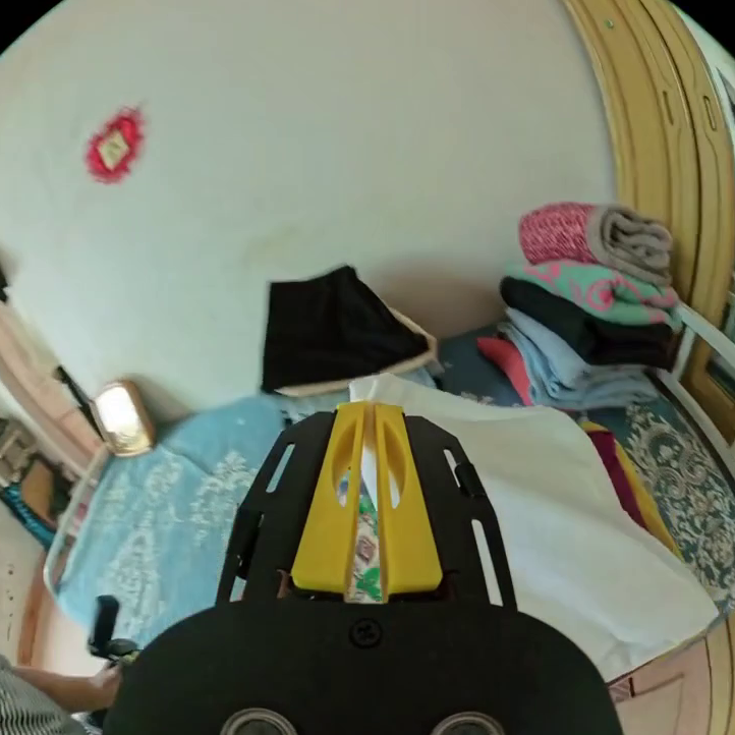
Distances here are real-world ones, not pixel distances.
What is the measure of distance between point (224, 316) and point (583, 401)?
1235mm

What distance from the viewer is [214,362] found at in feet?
3.751

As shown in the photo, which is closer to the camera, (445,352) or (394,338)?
(394,338)

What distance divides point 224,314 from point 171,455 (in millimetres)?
709

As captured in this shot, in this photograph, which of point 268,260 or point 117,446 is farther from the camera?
point 117,446

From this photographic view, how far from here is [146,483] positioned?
39.72 inches

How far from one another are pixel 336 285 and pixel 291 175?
0.405 meters

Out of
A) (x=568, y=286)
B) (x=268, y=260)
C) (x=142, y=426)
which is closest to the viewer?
(x=568, y=286)

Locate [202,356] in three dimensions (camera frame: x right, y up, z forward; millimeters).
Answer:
(-715, 66, 1121)

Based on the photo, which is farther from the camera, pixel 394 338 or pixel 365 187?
pixel 365 187

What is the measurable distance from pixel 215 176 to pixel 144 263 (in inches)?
17.25

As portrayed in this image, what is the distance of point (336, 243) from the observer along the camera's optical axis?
35.64 inches

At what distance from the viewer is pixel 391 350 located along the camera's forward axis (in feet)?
2.085

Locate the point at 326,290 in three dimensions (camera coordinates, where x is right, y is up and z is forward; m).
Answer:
(-0.113, 0.214, 0.775)

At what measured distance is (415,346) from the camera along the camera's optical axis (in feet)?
2.102

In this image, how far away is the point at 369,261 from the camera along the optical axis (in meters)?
0.940

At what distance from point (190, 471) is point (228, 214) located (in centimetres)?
97.5

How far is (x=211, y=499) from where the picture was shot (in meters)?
0.837

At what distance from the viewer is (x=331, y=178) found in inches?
31.23

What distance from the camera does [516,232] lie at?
2.860ft

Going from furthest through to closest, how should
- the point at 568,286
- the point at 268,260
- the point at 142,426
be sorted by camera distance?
1. the point at 142,426
2. the point at 268,260
3. the point at 568,286

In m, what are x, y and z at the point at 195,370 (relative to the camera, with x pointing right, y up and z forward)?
(-0.774, 0.011, 1.157)

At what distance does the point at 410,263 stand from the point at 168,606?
137.2cm
